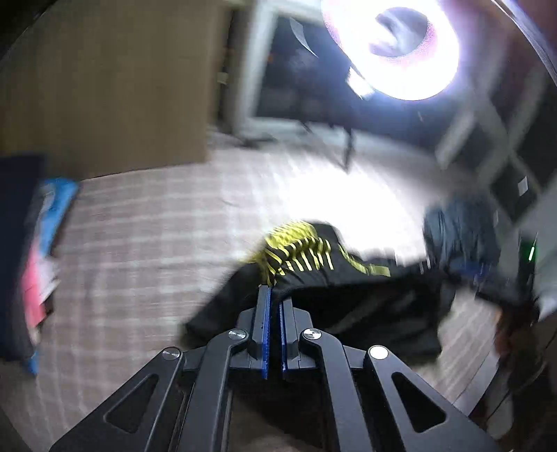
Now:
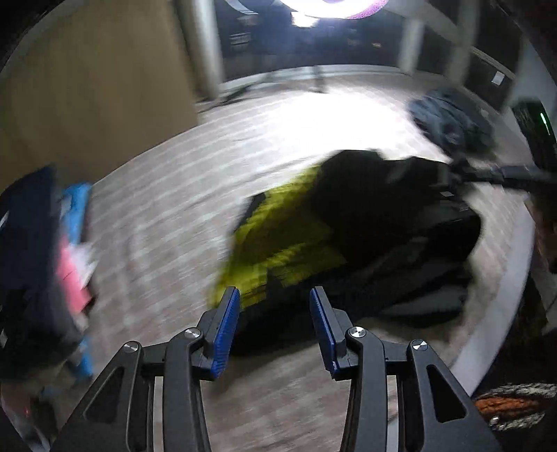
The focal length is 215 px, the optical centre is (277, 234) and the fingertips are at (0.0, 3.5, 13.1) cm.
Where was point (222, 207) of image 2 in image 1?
[184, 286]
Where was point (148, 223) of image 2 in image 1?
[114, 264]
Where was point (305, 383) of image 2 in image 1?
out of view
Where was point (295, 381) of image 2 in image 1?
out of view
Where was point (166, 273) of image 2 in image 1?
[117, 328]
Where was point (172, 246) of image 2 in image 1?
[129, 304]
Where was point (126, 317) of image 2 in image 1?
[74, 347]
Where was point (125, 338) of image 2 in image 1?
[70, 363]
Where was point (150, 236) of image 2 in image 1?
[112, 281]
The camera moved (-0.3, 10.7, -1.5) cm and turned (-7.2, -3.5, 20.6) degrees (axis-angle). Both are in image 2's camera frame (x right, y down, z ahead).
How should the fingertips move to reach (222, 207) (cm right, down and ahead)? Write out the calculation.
Match in image 1: (184, 286)
Lens distortion: too large to triangulate
Depth ≈ 28.8 cm
Right of the camera ≈ -7.6 cm
Down from the camera ≈ -3.7 cm
From the fingertips = (right, down, depth) - fingertips = (-7.6, -3.7, 28.8) - (0.0, 3.5, 13.1) = (-7.6, -7.2, 15.7) cm
Would closing now pinch that exact spot? no
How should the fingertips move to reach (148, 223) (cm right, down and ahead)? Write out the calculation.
Match in image 1: (114, 264)
Lens distortion: too large to triangulate
Depth ≈ 27.8 cm
Right of the camera ≈ -19.1 cm
Down from the camera ≈ -1.7 cm
From the fingertips = (right, down, depth) - fingertips = (-19.1, -1.7, 27.8) - (0.0, 3.5, 13.1) = (-19.1, -5.2, 14.7) cm
Would closing now pinch that exact spot? no
